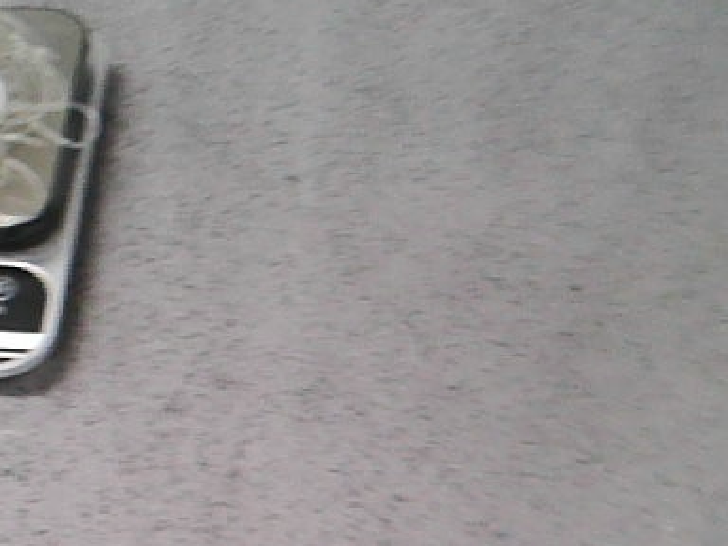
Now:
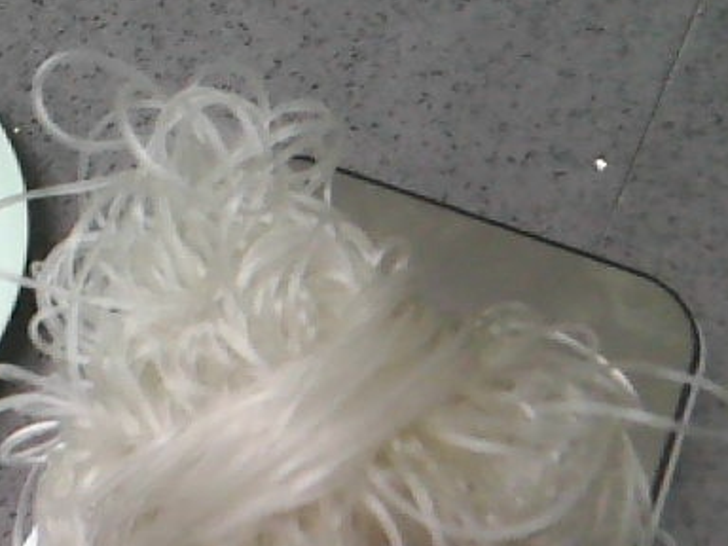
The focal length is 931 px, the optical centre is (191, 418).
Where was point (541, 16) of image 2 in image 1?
out of view
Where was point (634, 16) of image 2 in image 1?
out of view
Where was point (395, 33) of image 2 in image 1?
out of view
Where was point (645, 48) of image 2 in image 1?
out of view
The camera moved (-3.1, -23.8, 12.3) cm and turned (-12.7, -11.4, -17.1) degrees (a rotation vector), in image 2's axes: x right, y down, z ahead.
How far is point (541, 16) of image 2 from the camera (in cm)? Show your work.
In image 1: out of view, so can't triangulate
Estimated depth ~ 33.7 cm
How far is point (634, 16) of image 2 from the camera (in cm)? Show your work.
In image 1: out of view, so can't triangulate
Estimated depth ~ 33.5 cm
